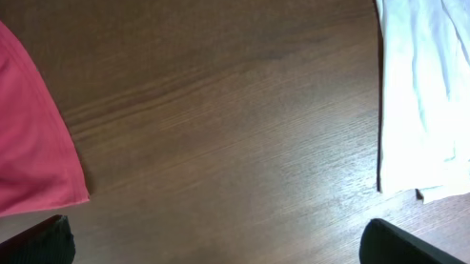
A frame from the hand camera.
- the white garment @ [451, 148] side-to-side offset: Right: 28.9 centimetres.
- the white garment @ [451, 148] distance from lens: 38.0 centimetres.
